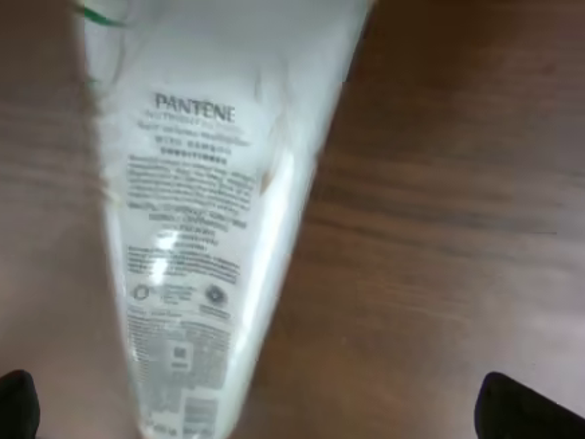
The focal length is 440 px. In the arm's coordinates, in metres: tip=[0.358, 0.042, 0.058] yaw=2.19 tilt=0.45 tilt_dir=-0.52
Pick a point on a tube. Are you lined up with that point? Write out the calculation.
Tube: at (219, 69)
Going straight down, the gripper lands at: (333, 235)
Offset right in the image ≈ -0.034 m
Offset up in the image ≈ 0.052 m
Image right, in the arm's axes = (cos(yaw), sin(yaw)) = (cos(2.19), sin(2.19)) = (-0.580, 0.814)
Image up, in the arm's axes = (-sin(yaw), cos(yaw)) = (-0.814, -0.580)
Move = offset right * image right + offset up * image up = -0.034 * (-0.580, 0.814) + 0.052 * (-0.814, -0.580) = (-0.023, -0.058) m
New position = tip + move = (0.358, 0.042) + (-0.023, -0.058) = (0.335, -0.016) m
Distance to move = sqrt((-0.023)^2 + (-0.058)^2) = 0.062 m
Lined up (within 0.02 m)? 0.062 >= 0.02, so no
